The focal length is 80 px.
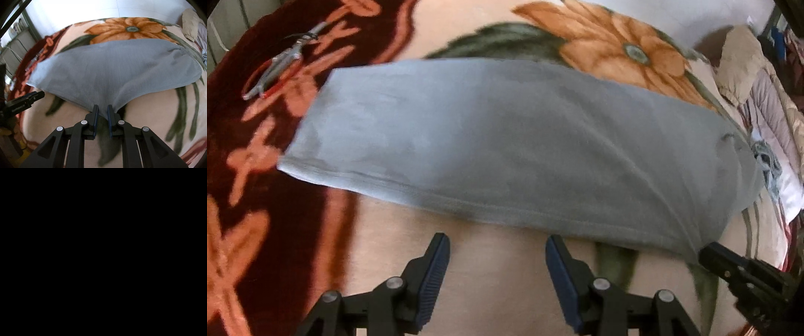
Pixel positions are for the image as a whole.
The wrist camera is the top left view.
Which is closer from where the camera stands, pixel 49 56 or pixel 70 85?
pixel 70 85

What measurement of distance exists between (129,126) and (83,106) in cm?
9.6

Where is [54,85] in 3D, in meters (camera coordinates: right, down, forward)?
(-0.131, -0.003, 0.182)

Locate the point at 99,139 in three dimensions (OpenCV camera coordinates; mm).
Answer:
(-7, 89, 113)

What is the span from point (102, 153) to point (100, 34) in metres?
0.433

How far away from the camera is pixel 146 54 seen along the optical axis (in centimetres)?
16.6

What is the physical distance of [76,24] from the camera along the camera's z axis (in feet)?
1.552

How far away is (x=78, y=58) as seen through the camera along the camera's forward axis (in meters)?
0.217

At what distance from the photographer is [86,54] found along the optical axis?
21.9 centimetres

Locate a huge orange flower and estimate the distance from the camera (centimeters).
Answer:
(129, 29), 31.2 centimeters

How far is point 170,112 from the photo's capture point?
0.102m

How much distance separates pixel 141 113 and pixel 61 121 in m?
0.152

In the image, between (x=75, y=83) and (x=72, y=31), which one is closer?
(x=75, y=83)

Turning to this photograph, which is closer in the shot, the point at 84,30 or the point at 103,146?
the point at 103,146

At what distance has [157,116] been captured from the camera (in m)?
0.108

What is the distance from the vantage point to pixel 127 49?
192 millimetres

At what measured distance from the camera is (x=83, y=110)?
140 millimetres

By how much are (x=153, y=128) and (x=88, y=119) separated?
10.8cm
